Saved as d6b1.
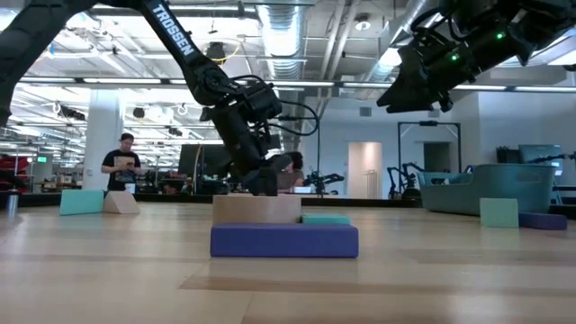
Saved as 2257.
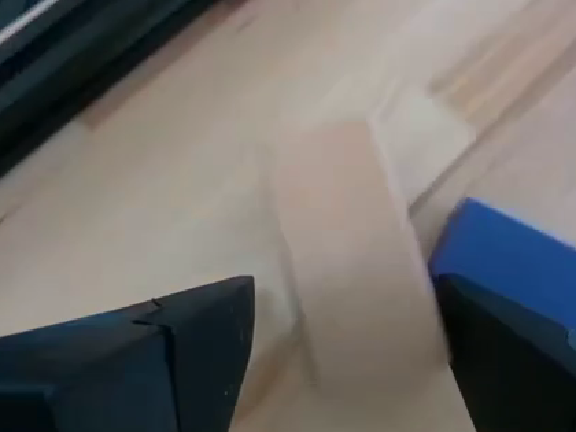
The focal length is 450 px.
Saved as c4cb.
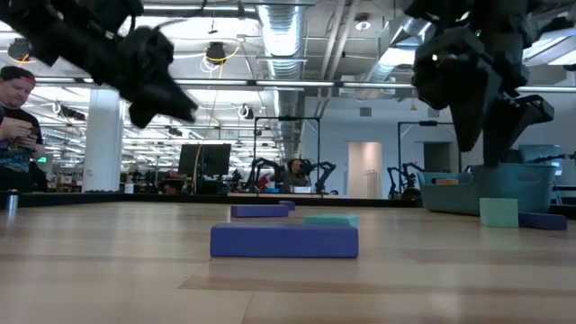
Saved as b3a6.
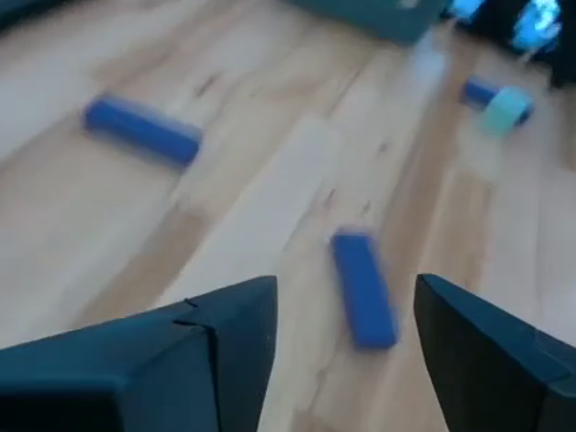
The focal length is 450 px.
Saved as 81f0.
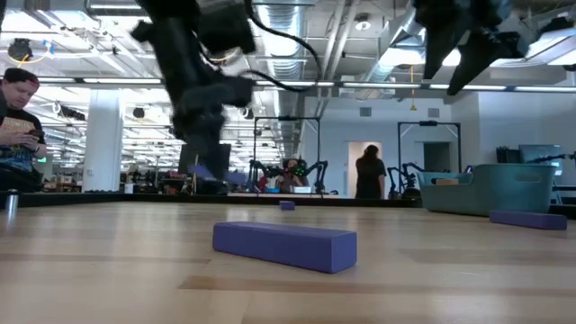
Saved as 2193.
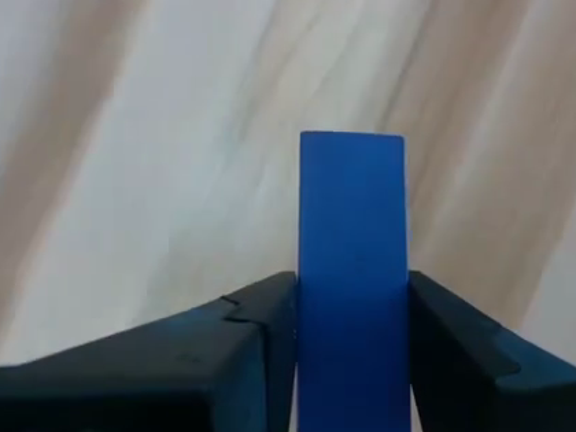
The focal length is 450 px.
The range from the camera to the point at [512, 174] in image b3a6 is 403 millimetres.
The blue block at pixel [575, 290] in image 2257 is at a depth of 105 millimetres.
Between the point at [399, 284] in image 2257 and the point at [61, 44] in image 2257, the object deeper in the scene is the point at [61, 44] in image 2257.
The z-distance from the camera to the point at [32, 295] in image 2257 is 128 millimetres.
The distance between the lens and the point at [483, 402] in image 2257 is 83 millimetres.
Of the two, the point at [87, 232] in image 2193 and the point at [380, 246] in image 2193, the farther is the point at [87, 232] in image 2193.
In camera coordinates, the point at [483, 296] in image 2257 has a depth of 88 millimetres.
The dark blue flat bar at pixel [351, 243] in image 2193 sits 99 millimetres from the camera.
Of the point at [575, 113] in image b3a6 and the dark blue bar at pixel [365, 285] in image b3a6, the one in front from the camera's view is the dark blue bar at pixel [365, 285] in image b3a6.
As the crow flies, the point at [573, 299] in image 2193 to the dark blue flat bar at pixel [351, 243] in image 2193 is 110 millimetres.
